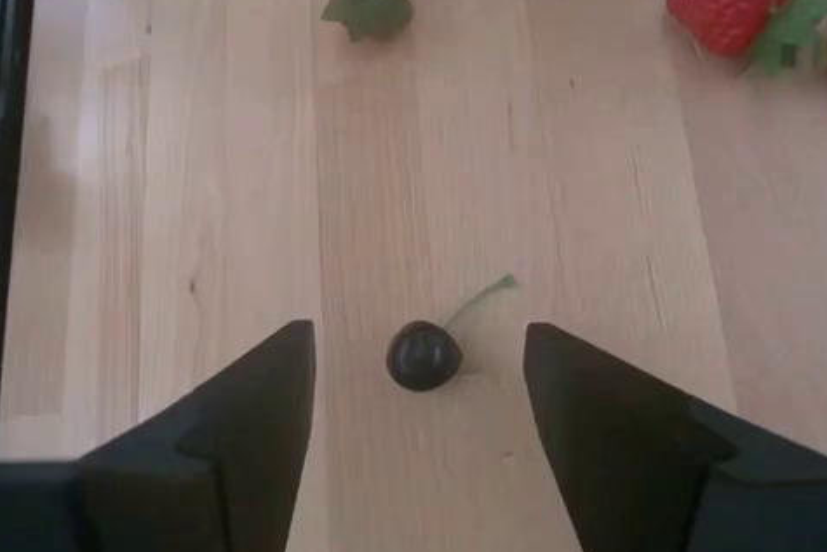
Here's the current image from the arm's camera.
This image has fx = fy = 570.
**Straight-line distance, gripper fingertips to the short green stem located at (481,298)? A rough figure will do.**
10 cm

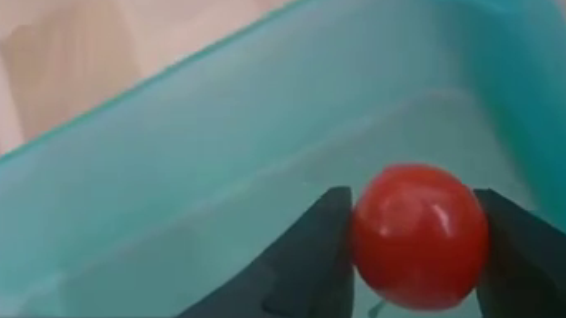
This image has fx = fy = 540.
**Straight-line distance, gripper fingertips to the smooth round red berry? A rough figure will do.**
2 cm

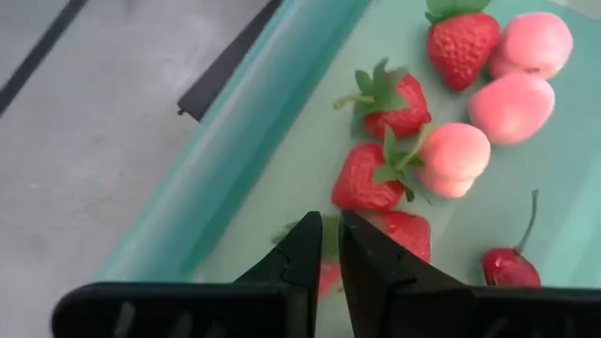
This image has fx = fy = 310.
**Straight-line distance, gripper fingertips to the cherry located at (512,268)? A rough figure will do.**
9 cm

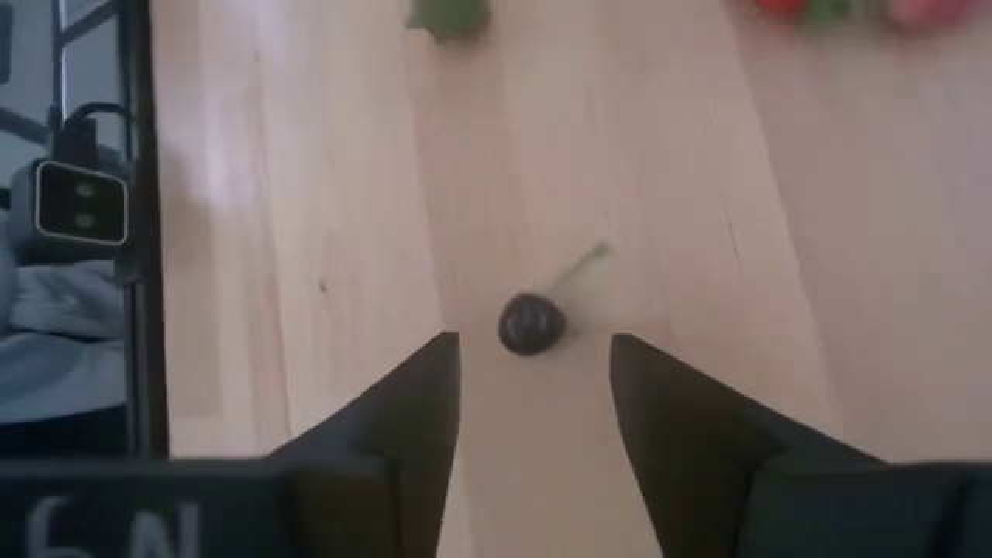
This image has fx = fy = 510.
**Straight-line distance, gripper fingertips to the dark cherry located at (529,324)? A rough figure will do.**
8 cm

